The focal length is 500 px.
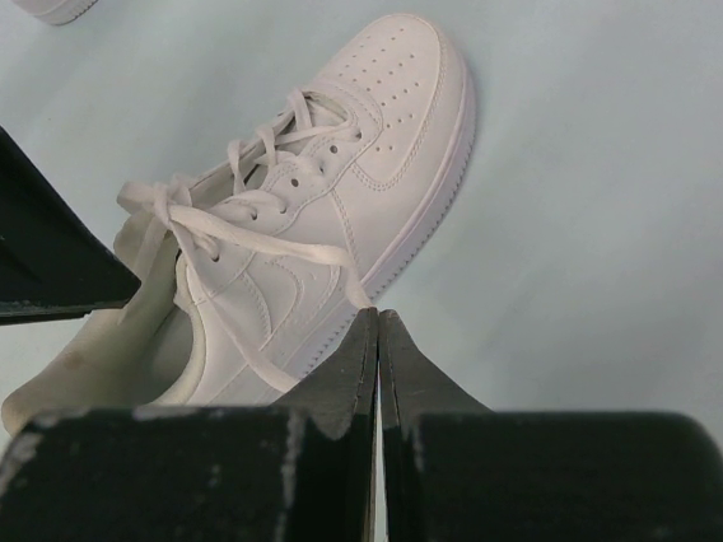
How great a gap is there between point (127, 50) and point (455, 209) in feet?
1.024

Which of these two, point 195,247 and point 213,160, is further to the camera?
point 213,160

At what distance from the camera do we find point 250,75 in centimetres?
35.9

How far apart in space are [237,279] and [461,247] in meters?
0.128

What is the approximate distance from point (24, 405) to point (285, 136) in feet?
0.528

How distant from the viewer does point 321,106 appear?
247 millimetres

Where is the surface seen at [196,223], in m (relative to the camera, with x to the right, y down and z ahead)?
(-0.066, -0.019, 0.201)

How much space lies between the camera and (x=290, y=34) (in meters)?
0.353

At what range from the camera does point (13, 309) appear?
0.168 meters

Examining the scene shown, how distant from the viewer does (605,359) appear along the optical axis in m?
0.241

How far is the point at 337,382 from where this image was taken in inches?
3.58

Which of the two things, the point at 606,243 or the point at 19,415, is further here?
the point at 606,243

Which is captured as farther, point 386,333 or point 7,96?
point 7,96

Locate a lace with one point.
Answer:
[275,244]

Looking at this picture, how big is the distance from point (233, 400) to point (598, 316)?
7.26 inches

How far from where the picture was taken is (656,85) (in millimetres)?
259

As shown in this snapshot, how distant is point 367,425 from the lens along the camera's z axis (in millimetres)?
72

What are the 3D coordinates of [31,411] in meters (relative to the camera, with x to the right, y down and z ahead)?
(-0.136, 0.058, 0.209)
